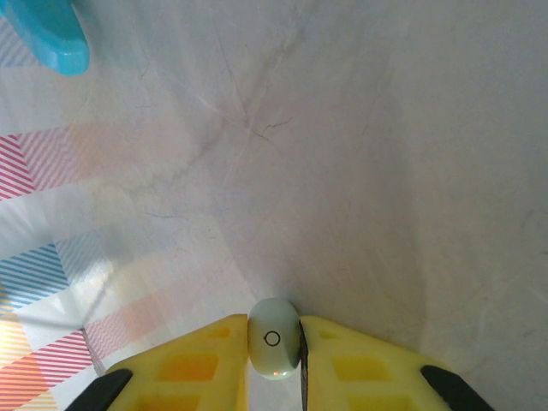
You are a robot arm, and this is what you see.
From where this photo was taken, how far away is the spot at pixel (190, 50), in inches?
3.8 inches or so.

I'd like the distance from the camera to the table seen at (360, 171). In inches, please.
Somewhere near 2.6 inches.

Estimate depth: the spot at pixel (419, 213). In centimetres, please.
I'd say 6.1 centimetres.

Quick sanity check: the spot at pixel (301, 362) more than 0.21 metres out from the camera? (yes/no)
No

